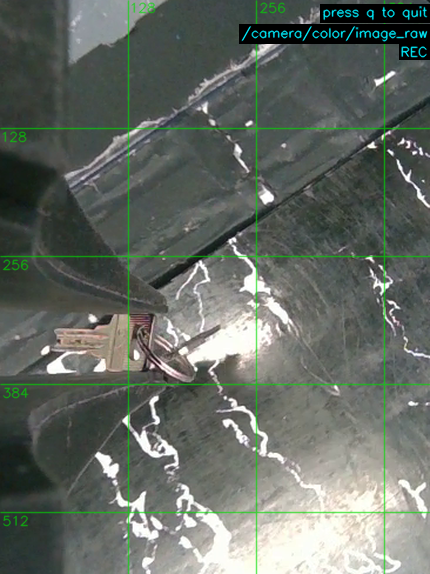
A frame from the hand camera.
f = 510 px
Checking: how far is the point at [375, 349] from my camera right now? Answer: 8.2 inches.
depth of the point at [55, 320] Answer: 9.3 inches.
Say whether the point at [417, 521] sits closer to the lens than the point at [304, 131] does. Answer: Yes.
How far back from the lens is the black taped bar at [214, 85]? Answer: 9.9 inches.
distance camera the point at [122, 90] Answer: 10.2 inches.
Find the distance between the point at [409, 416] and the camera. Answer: 7.8 inches.
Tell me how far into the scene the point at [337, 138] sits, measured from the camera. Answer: 9.4 inches.
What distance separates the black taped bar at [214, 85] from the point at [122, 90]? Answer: 1.8 inches.
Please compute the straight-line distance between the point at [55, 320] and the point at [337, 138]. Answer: 6.0 inches.
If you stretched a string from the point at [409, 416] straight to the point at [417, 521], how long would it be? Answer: 1.6 inches.
